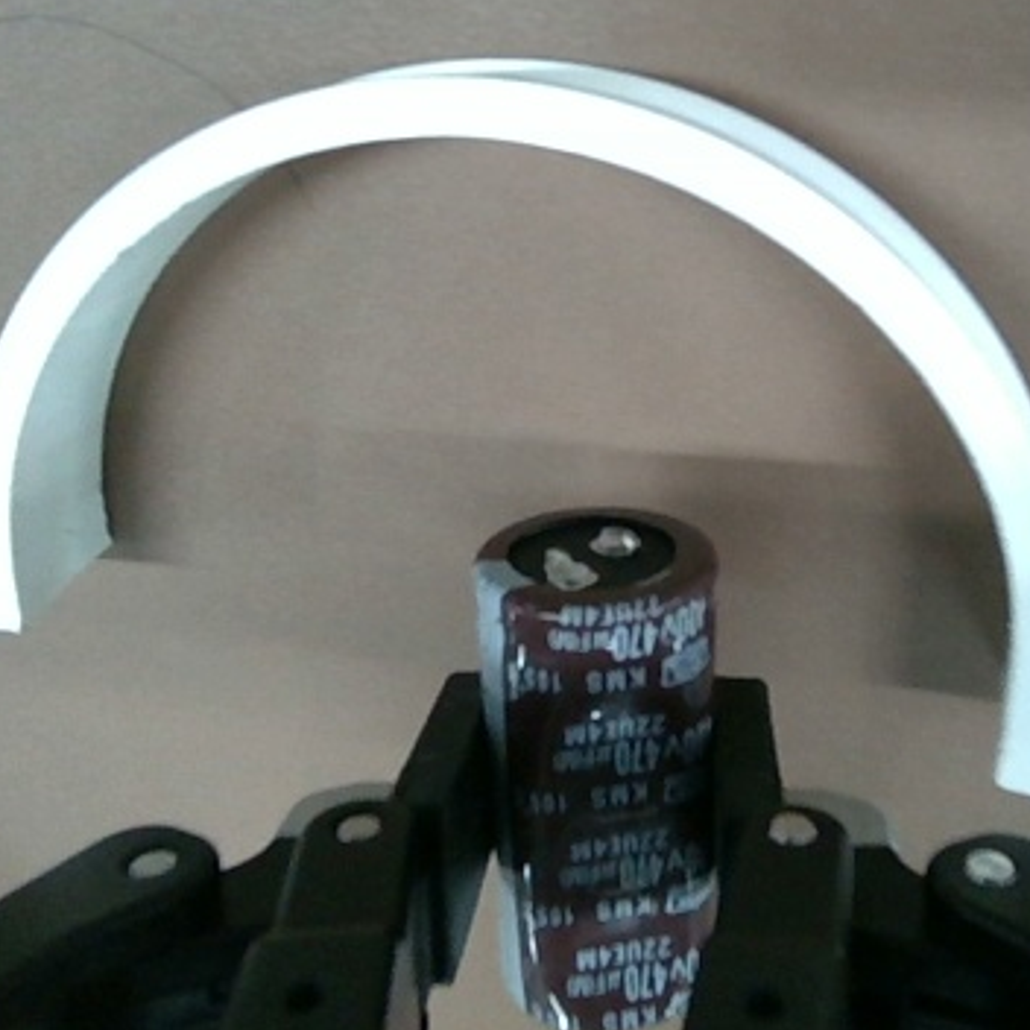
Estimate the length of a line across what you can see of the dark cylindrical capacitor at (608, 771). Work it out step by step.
Actual span ≈ 2.5 cm
Edge pixels: (501, 771), (706, 771)
Span in pixels = 706 − 501 = 205 px
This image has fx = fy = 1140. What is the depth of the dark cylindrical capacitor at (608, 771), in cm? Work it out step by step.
Depth = focal length × actual span ÷ span in pixels = 1140 × 2.5 ÷ 205 = 13.9 cm
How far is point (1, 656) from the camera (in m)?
0.209
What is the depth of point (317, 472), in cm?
18.3
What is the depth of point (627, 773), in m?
0.134
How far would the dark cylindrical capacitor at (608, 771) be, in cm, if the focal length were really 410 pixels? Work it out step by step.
Depth = focal length × actual span ÷ span in pixels = 410 × 2.5 ÷ 205 = 5.0 cm
